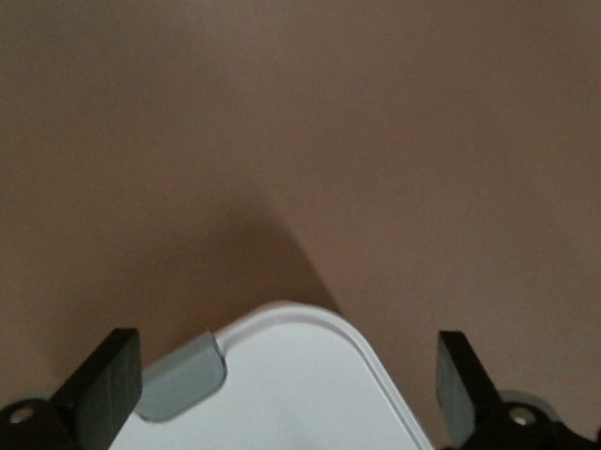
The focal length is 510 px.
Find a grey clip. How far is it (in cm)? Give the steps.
Pixel: (190, 375)
Edges: (165, 358), (193, 405)
Size in the image = sqrt((193 - 165)**2 + (405 - 358)**2) = 55 px
True size ~ 3.5 cm
Depth = focal length * true size / size in the image = 510 * 3.5 / 55 = 32.5 cm
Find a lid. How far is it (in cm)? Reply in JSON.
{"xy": [306, 401], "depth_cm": 33.3}
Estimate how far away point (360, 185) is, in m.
0.485
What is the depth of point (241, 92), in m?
0.479
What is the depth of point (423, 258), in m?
0.488
